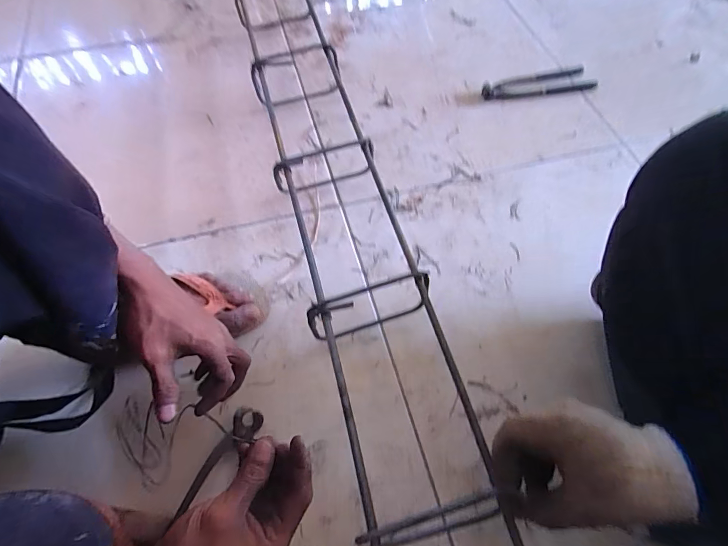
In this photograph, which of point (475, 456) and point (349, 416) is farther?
point (475, 456)

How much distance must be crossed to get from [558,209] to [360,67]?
452 mm

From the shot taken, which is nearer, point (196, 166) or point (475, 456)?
point (475, 456)

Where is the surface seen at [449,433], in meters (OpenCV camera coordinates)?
(0.096, 0.181, 0.430)

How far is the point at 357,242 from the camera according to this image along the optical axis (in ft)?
1.825

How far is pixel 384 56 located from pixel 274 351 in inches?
24.33

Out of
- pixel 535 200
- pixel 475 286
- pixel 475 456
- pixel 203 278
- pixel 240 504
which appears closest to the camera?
pixel 240 504

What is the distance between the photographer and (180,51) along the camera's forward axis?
74.9cm

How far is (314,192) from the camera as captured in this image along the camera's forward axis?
23.02 inches

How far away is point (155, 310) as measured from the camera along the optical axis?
0.325m

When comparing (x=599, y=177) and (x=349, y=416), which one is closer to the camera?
(x=349, y=416)

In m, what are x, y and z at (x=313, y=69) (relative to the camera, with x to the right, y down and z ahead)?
(-0.096, -0.391, 0.733)

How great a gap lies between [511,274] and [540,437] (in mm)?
257

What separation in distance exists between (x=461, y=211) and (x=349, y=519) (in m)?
0.433

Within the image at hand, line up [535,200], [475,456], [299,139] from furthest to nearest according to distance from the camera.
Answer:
[299,139]
[535,200]
[475,456]

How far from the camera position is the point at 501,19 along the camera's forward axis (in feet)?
2.592

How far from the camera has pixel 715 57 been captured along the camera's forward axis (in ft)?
2.396

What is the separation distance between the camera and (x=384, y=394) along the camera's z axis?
45.2cm

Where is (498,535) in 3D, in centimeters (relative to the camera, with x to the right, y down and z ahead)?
(13.4, 26.2, 38.1)

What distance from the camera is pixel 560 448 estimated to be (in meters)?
0.305

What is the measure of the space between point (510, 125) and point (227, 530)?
0.677 metres

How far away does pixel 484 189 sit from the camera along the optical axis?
1.984ft

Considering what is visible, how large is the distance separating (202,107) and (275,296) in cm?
40.6
